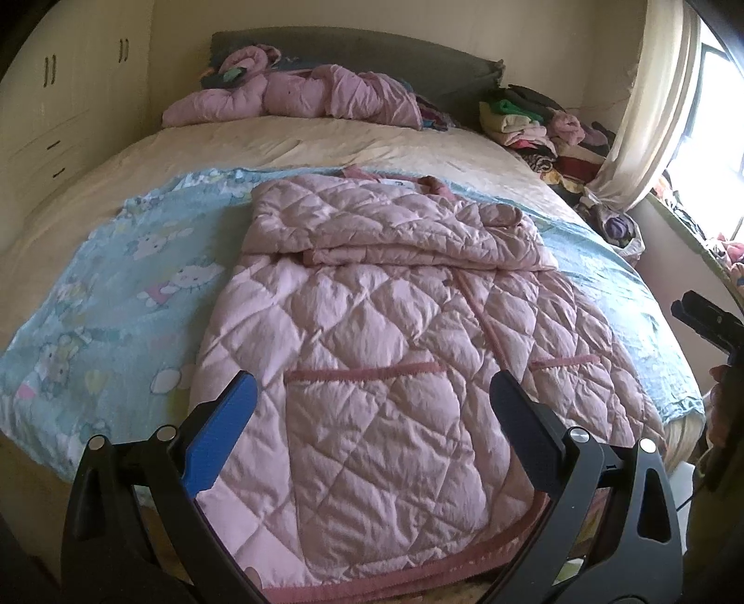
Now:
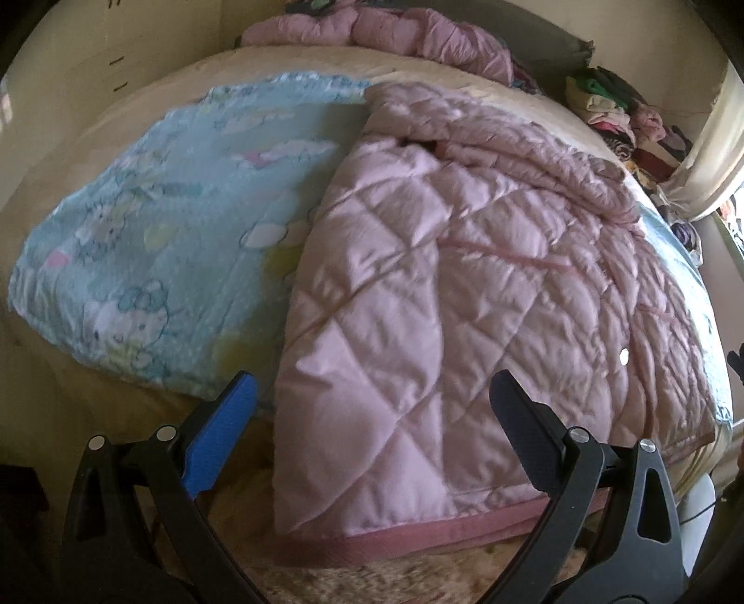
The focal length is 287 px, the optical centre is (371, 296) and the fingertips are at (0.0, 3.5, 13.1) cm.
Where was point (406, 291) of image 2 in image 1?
[256, 429]
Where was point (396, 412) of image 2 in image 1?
[258, 517]
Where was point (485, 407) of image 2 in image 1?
[329, 509]
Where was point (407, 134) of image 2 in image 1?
[276, 250]
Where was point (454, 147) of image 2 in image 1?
[319, 254]
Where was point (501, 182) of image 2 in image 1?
[365, 282]
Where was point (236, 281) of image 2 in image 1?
[153, 421]
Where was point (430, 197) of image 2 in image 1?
[283, 329]
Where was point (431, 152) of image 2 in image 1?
[300, 263]
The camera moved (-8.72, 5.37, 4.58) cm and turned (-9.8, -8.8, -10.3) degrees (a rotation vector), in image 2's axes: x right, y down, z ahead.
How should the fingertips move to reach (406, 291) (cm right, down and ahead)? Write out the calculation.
Match in image 1: (256, 429)
Lens distortion: too large to triangulate
Depth by eye ≈ 16.0 cm
Right of the camera = (x - centre x) · depth / focal length = (406 - 371) · 16.0 / 287 = 2.0 cm
Down from the camera = (y - centre y) · depth / focal length = (291 - 296) · 16.0 / 287 = -0.3 cm
From the fingertips = (right, down, depth) - fingertips = (2.0, -0.3, 16.0) - (0.0, 3.5, 13.1) = (2.0, -3.8, 2.9) cm
Between the fingers? no
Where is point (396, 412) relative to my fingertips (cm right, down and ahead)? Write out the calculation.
Match in image 1: (258, 517)
Lens distortion: too large to triangulate
Depth by eye ≈ 12.7 cm
Right of the camera ≈ 1.2 cm
Down from the camera ≈ 5.5 cm
From the fingertips = (right, down, depth) - fingertips = (1.2, 5.5, 12.7) - (0.0, 3.5, 13.1) = (1.2, 2.0, -0.4) cm
Between the fingers? no
